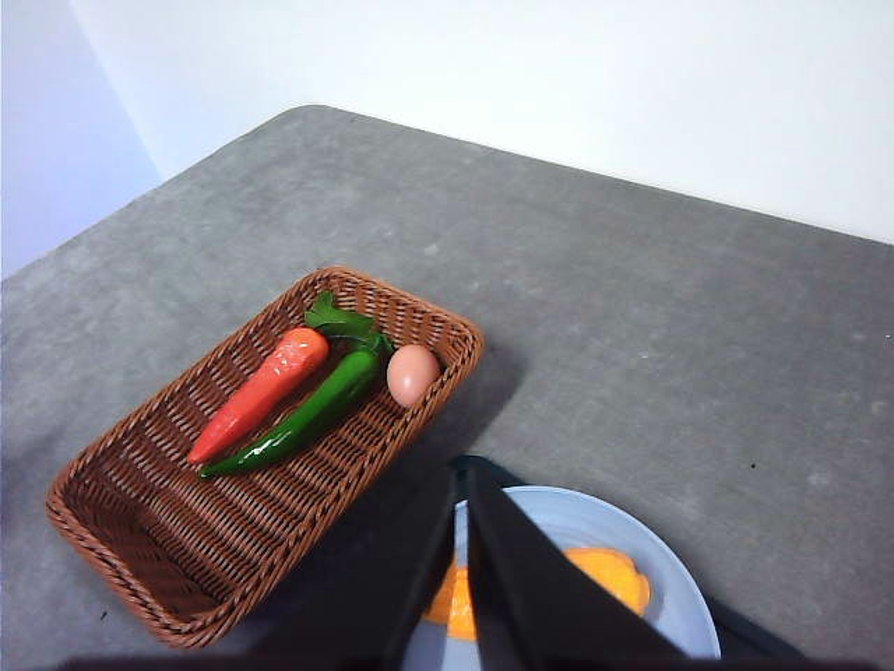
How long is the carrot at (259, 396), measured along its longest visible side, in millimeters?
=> 138 mm.
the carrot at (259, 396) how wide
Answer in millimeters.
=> Best guess: 31 mm.
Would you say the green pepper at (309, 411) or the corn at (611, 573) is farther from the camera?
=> The green pepper, it's more distant.
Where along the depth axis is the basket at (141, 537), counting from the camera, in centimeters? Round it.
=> I'd estimate 45 cm.
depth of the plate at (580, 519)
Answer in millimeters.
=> 413 mm from the camera.
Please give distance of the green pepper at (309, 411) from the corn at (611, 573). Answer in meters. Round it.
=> It's about 0.25 m.
